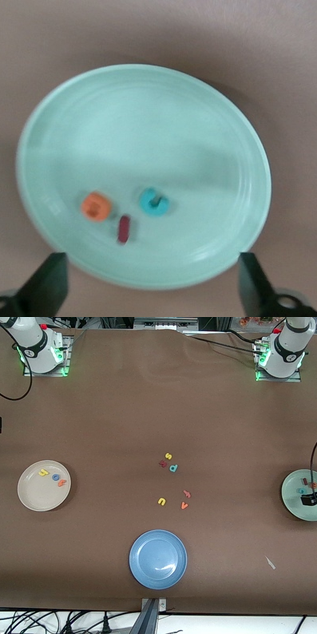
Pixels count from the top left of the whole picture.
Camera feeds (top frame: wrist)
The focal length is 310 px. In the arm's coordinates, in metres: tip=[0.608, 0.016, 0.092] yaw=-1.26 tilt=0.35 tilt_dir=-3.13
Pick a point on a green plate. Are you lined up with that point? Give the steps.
Green plate: pixel (147, 140)
Going straight down, the gripper lands at: (173, 171)
Gap right in the image ≈ -0.020 m
Gap up in the image ≈ 0.026 m
Image right, in the arm's axes = (cos(yaw), sin(yaw)) = (cos(-1.26), sin(-1.26)) = (0.306, -0.952)
Image up, in the arm's axes = (-sin(yaw), cos(yaw)) = (0.952, 0.306)
Move = gap right · image right + gap up · image up = -0.020 · (0.306, -0.952) + 0.026 · (0.952, 0.306) = (0.019, 0.027) m
Target = tip + move = (0.608, 0.016) + (0.019, 0.027) = (0.627, 0.043) m
Distance to move = √(0.019² + 0.027²) = 0.033 m
Lined up (within 0.02 m)? 0.033 ≥ 0.02, so no
